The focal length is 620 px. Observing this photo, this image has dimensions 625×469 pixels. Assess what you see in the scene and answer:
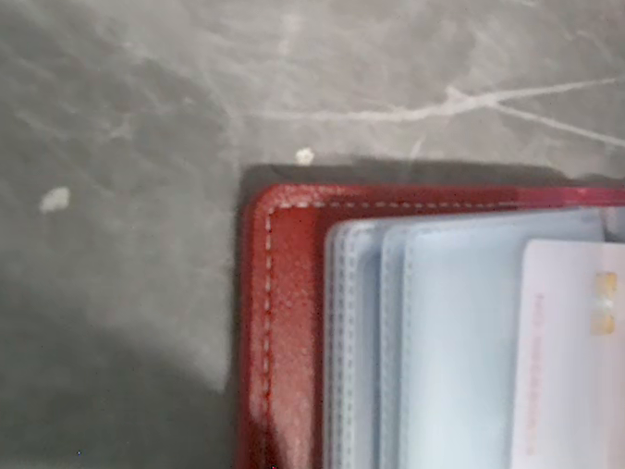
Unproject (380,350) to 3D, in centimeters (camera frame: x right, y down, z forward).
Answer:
(1.0, 1.6, 9.9)

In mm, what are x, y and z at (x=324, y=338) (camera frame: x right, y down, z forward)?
(1, 14, 98)

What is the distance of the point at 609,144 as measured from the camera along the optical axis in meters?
0.138

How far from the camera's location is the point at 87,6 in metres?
0.077

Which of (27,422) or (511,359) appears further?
(511,359)

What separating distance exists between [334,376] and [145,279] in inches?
1.27

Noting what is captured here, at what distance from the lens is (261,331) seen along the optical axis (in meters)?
0.093

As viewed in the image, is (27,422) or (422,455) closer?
(27,422)

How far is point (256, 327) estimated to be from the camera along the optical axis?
0.303ft

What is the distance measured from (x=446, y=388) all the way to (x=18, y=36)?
0.080m

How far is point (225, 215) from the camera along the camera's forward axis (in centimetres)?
9.1

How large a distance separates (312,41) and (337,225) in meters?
0.027

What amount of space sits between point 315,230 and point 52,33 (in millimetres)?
45

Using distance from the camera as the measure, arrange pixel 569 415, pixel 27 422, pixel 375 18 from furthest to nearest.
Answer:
pixel 569 415
pixel 375 18
pixel 27 422

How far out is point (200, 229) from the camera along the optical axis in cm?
8.9

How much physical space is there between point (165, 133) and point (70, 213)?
16 millimetres

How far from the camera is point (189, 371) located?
0.091 meters

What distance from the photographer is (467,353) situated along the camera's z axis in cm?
10.6

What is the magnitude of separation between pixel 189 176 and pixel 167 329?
0.80 inches

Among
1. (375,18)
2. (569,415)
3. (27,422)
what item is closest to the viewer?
(27,422)

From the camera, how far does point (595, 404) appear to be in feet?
0.415

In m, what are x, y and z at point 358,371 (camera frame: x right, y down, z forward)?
(0.007, 0.019, 0.098)
